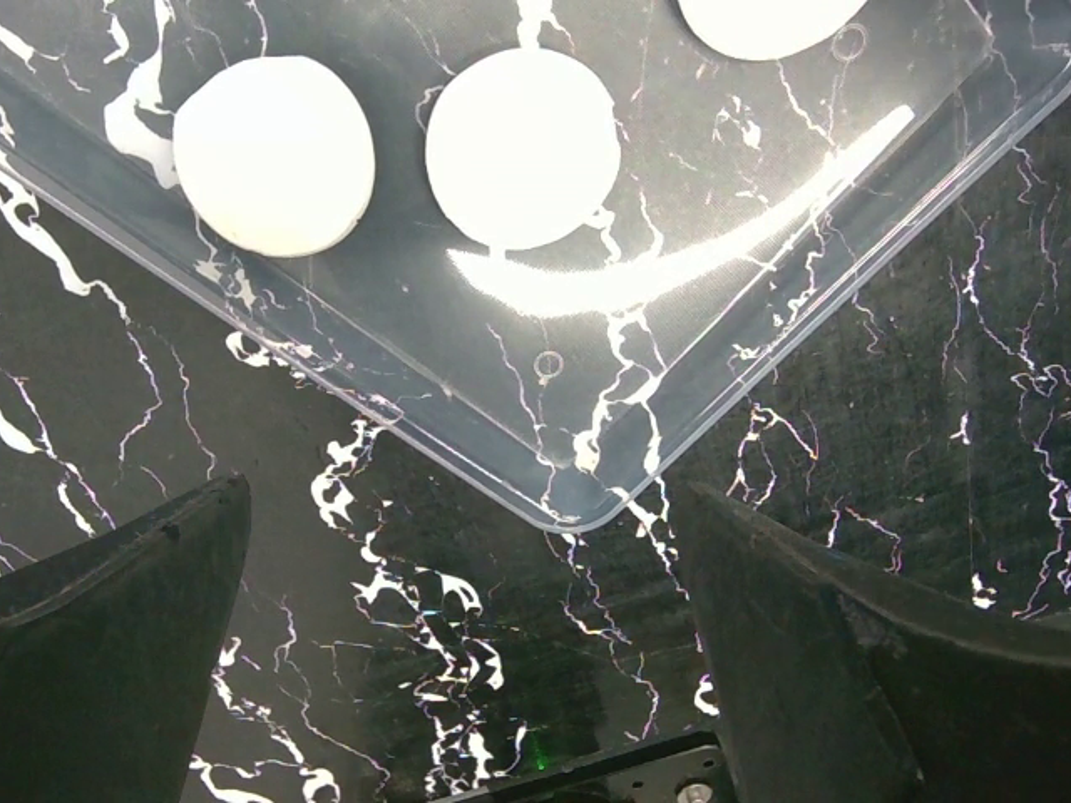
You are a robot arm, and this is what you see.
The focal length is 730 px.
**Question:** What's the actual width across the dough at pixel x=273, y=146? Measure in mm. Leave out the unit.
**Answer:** 62

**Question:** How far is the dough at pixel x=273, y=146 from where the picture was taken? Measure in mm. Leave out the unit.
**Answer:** 222

